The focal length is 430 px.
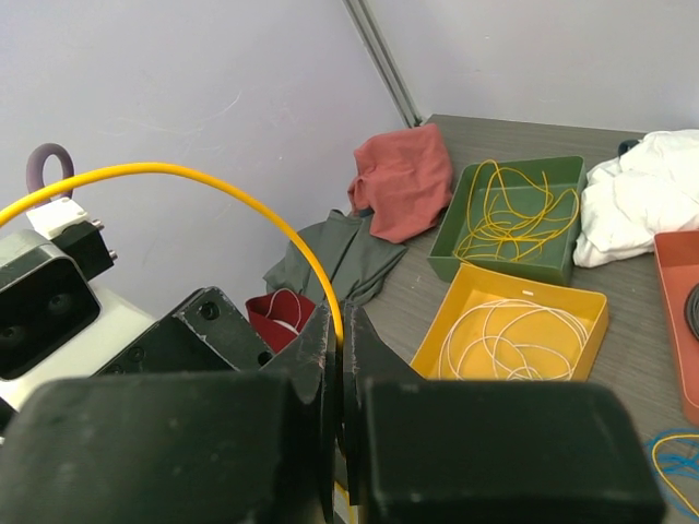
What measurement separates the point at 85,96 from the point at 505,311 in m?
0.657

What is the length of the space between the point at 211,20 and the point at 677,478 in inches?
32.65

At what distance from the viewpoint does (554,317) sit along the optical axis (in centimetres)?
54.0

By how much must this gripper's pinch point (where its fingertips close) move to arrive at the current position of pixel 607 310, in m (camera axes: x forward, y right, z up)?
(0.333, 0.295, -0.038)

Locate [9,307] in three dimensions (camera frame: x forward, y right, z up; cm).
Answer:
(14.6, -11.8, -1.6)

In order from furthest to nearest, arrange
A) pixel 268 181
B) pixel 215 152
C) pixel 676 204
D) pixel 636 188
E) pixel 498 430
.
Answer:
1. pixel 268 181
2. pixel 215 152
3. pixel 636 188
4. pixel 676 204
5. pixel 498 430

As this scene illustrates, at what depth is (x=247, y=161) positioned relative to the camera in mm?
778

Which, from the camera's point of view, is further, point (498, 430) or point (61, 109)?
point (61, 109)

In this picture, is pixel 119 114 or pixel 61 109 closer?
pixel 61 109

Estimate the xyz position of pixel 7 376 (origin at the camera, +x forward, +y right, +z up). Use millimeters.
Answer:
(155, -126, -42)

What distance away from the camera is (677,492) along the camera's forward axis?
39.3 cm

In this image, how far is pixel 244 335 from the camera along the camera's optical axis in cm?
18.4

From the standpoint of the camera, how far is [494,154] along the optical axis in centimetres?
77.2

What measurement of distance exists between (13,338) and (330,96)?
77.7cm

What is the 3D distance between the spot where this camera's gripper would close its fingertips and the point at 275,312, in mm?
610

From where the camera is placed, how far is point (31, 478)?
0.097 ft

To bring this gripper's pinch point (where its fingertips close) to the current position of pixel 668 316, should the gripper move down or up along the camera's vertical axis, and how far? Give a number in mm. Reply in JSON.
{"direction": "down", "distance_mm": 39}

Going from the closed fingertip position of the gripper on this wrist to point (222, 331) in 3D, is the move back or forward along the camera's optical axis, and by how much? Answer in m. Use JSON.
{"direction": "forward", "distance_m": 0.031}

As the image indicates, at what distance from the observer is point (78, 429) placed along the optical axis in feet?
0.103

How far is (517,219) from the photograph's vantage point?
0.658m

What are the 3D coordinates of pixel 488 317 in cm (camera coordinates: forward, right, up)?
(58.7, 18.9, -7.6)

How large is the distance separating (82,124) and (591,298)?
70.8 centimetres

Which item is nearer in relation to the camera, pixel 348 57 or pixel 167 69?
pixel 167 69

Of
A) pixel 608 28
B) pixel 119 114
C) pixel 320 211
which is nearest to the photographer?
pixel 608 28

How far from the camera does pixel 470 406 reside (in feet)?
0.106

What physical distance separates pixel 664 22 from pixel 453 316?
1.451ft

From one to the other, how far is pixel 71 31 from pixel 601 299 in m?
0.746
